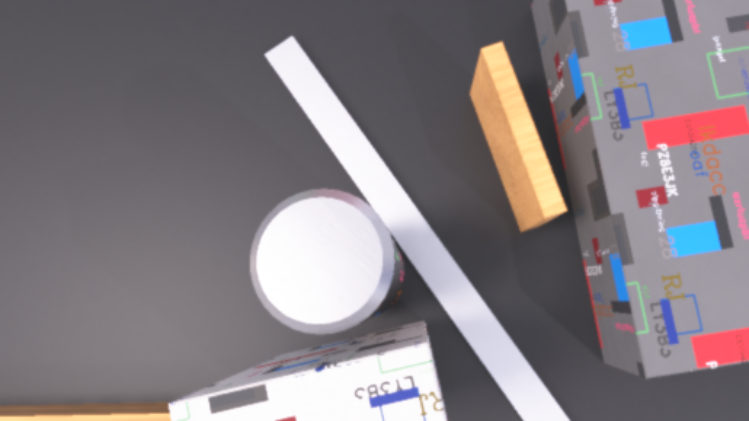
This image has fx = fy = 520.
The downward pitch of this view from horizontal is 79°.
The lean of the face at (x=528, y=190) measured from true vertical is 1°.
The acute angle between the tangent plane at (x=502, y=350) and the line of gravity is 90°.
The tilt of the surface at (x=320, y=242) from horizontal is 0°.
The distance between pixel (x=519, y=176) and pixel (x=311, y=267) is 5 inches.
